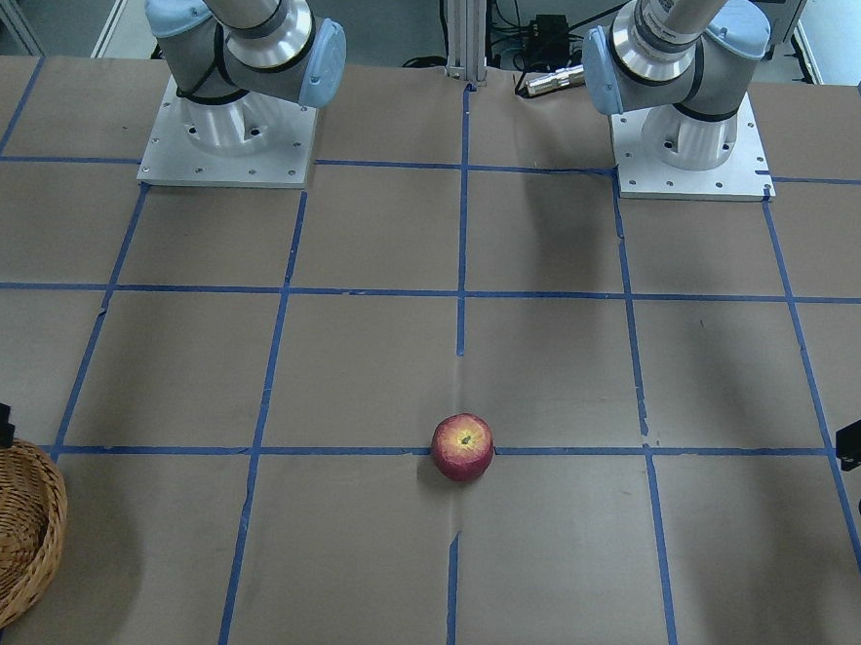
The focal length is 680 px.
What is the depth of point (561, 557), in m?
0.795
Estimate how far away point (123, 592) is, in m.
0.751
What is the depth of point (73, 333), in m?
0.908
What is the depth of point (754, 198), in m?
1.083
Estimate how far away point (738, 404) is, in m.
0.906
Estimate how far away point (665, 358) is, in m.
0.937
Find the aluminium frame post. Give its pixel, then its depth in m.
(466, 16), 1.092 m
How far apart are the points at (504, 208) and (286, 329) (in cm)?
37.3
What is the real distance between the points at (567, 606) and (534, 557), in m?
0.065
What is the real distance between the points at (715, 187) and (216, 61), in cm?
75.0
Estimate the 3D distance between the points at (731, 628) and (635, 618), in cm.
11.0
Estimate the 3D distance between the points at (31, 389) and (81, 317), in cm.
11.3
